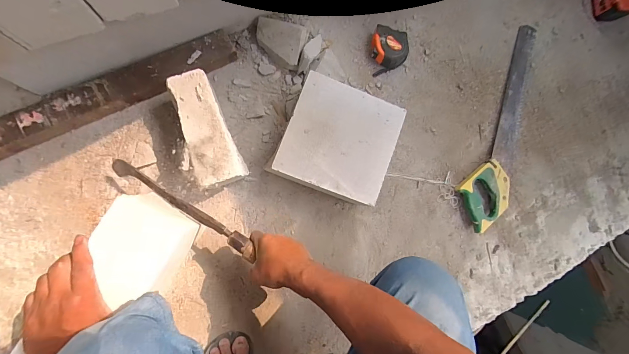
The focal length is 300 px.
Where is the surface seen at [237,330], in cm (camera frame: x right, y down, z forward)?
(-15.4, 30.8, 60.9)

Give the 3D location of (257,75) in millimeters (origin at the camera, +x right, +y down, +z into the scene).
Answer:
(-120, -214, 642)

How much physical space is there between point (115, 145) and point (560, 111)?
1.023m

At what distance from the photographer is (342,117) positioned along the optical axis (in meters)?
0.566

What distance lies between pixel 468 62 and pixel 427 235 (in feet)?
1.384

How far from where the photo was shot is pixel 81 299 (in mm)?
371

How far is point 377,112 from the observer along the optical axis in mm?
578

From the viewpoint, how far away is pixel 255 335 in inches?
24.19

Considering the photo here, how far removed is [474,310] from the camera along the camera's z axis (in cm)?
69.5

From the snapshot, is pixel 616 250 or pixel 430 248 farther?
pixel 616 250

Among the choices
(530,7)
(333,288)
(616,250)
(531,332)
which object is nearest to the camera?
(333,288)

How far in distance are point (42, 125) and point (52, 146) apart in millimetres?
48

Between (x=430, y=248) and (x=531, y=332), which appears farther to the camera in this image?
(x=531, y=332)

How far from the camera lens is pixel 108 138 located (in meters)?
0.590

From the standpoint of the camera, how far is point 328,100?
0.561m

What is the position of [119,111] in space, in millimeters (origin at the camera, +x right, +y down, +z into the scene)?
(-381, -127, 596)

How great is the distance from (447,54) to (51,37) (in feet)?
2.420

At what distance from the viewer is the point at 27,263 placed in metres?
0.562

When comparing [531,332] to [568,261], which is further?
[531,332]

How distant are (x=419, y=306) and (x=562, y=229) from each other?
0.570 metres

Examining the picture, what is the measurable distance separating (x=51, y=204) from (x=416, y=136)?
751mm

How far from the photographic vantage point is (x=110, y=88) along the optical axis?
0.558 meters

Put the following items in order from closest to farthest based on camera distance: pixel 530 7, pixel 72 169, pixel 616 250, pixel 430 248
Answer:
1. pixel 72 169
2. pixel 430 248
3. pixel 530 7
4. pixel 616 250
